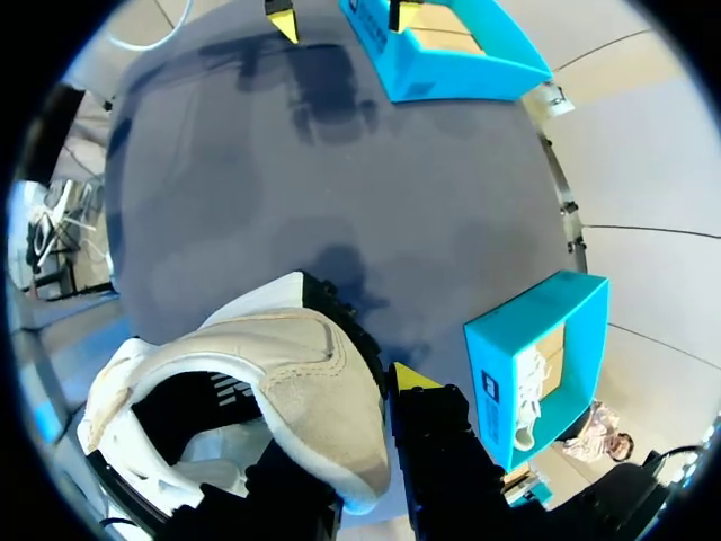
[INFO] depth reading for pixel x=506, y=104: 36 cm.
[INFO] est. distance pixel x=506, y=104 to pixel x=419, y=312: 48 cm.
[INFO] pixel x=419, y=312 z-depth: 38 cm.
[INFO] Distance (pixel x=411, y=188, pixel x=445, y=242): 10 cm.
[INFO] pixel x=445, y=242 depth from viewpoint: 37 cm.
